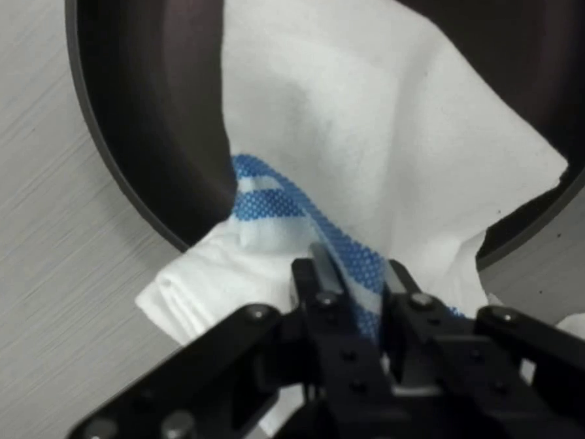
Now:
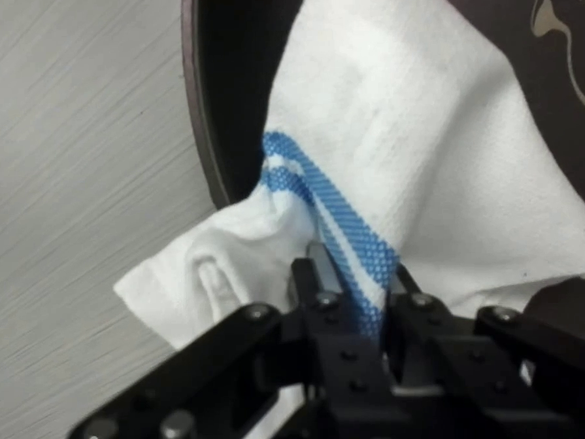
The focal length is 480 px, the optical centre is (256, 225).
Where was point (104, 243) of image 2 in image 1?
[20, 229]
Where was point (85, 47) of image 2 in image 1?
out of view
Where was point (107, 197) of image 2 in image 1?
[16, 195]
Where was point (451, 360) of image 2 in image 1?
on the gripper
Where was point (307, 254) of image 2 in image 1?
moved
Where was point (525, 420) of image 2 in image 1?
on the gripper
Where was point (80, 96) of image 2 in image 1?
out of view
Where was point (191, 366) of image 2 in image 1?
on the gripper
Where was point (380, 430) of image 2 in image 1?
on the gripper
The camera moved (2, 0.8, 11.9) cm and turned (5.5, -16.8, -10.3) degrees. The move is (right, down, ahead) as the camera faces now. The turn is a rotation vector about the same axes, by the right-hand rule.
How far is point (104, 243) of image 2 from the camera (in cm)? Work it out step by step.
Same point in image 1: (20, 229)
Lens distortion: small
With the camera's turn undone = (20, 229) rotated by (-5.5, 16.8, 10.3) degrees = (175, 246)
Disparity in x = 175 - 104 = 71 px
Pixels from centre = 175 - 256 = -81 px
Depth = (focal length * move right - pixels from centre * move ahead) / disparity = (480 * 2 - (-81) * 11.9) / 71 = (960 - (-963.9)) / 71 = 1923.9 / 71 = 27.1 cm
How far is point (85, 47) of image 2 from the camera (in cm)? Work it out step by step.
Same point in image 1: out of view, so can't triangulate
Estimated depth ≈ 24.9 cm
